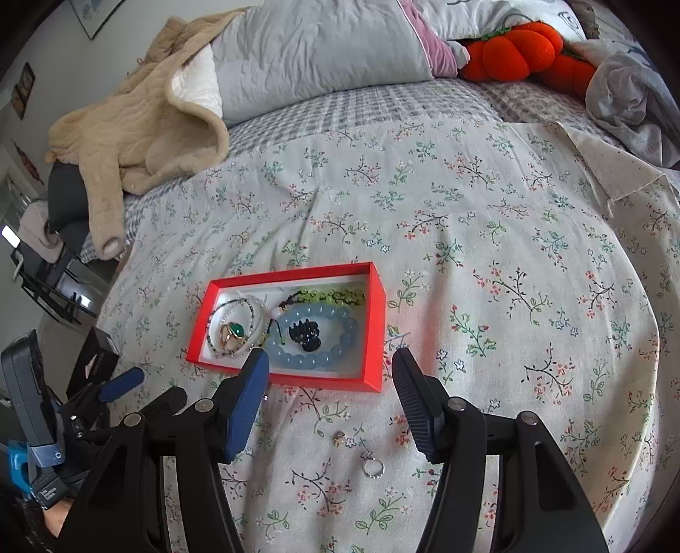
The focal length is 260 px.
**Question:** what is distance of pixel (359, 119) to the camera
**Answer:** Maybe 40.3 cm.

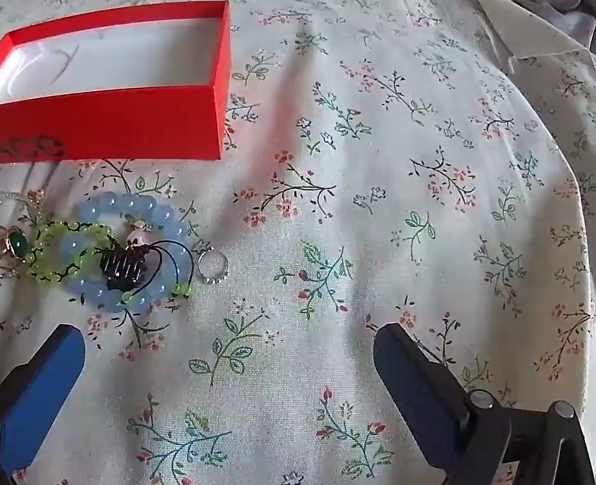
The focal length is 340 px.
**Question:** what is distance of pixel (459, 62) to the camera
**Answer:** Maybe 29.0 cm.

